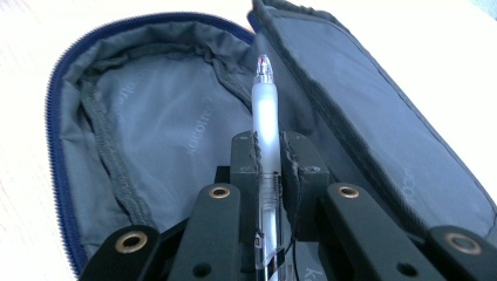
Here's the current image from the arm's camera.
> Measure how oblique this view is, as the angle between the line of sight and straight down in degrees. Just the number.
28
